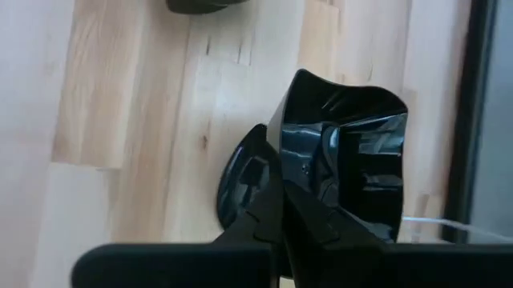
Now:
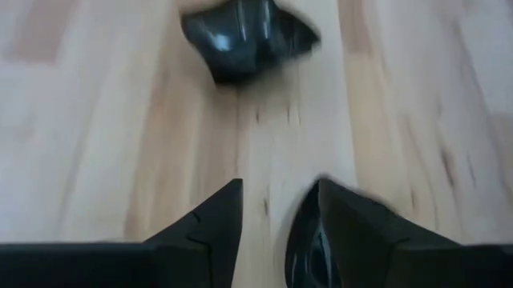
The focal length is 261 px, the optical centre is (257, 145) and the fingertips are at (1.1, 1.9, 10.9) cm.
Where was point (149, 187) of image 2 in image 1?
[81, 106]
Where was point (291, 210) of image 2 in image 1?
[228, 146]
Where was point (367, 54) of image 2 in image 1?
[328, 2]
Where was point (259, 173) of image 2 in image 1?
[202, 107]
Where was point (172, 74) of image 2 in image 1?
out of view
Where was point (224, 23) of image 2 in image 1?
out of view
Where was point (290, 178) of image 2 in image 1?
[231, 118]
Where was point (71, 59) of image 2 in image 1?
out of view
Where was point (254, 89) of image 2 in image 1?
[209, 16]
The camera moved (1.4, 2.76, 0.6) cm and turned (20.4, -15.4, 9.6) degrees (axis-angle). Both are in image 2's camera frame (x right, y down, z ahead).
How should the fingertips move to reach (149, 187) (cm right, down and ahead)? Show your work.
In image 1: (81, 106)
Lens distortion: small
Corrected for the turn = (81, 106) rotated by (-20.4, 15.4, -9.6) degrees = (170, 221)
Shift in y = 221 - 187 = 34 px
Pixels from centre = 221 - 145 = 76 px
Depth = (focal length × move down - pixels from centre × move ahead) / shift = (261 × 2.76 - 76 × 0.6) / 34 = (720.36 - 45.6) / 34 = 674.76 / 34 = 19.8 cm
Right of the camera = (x - centre x) × depth / focal length = (149 - 257) × 19.8 / 261 = -8.2 cm
Down from the camera = (y - centre y) × depth / focal length = (187 - 145) × 19.8 / 261 = 3.2 cm
From the fingertips = (right, down, depth) - fingertips = (-8.2, 3.2, 19.8) - (1.1, 1.9, 10.9) = (-9.3, 1.3, 8.9) cm
If I closed now, would that point be between the fingertips? no
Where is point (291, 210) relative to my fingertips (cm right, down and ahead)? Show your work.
In image 1: (228, 146)
Lens distortion: small
Corrected for the turn = (228, 146) rotated by (-20.4, 15.4, -9.6) degrees = (308, 243)
Shift in y = 243 - 210 = 33 px
Pixels from centre = 243 - 145 = 98 px
Depth = (focal length × move down - pixels from centre × move ahead) / shift = (261 × 2.76 - 98 × 0.6) / 33 = (720.36 - 58.8) / 33 = 661.56 / 33 = 20.0 cm
Right of the camera = (x - centre x) × depth / focal length = (291 - 257) × 20.0 / 261 = 2.6 cm
Down from the camera = (y - centre y) × depth / focal length = (210 - 145) × 20.0 / 261 = 5.0 cm
From the fingertips = (right, down, depth) - fingertips = (2.6, 5.0, 20.0) - (1.1, 1.9, 10.9) = (1.5, 3.1, 9.1) cm
If I closed now, would that point be between the fingertips? no
